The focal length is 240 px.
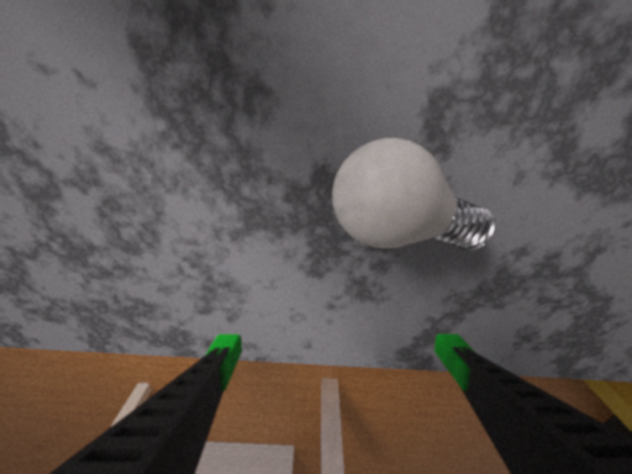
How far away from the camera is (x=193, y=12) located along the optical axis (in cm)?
11.6

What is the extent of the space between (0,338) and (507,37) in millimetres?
463

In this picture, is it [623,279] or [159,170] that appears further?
[623,279]

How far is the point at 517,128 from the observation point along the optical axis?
140 mm

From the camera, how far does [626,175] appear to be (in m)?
0.152

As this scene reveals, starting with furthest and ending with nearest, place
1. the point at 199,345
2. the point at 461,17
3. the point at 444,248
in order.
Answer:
the point at 199,345 → the point at 444,248 → the point at 461,17

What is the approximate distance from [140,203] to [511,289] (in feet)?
0.953

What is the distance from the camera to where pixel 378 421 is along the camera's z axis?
169.3 cm

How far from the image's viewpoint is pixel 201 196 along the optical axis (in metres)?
0.162

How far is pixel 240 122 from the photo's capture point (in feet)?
0.458

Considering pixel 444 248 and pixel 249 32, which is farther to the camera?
pixel 444 248

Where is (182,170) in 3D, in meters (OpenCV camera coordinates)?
(-0.085, -0.042, 0.153)

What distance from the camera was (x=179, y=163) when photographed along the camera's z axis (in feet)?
0.496

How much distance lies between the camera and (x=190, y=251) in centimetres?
18.3

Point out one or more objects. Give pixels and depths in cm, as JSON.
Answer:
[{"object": "bulb", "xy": [404, 199], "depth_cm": 10.3}]

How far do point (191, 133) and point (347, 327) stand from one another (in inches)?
7.66

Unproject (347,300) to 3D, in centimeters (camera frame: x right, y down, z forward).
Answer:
(2.7, 5.4, 20.6)

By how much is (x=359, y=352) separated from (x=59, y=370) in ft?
6.831
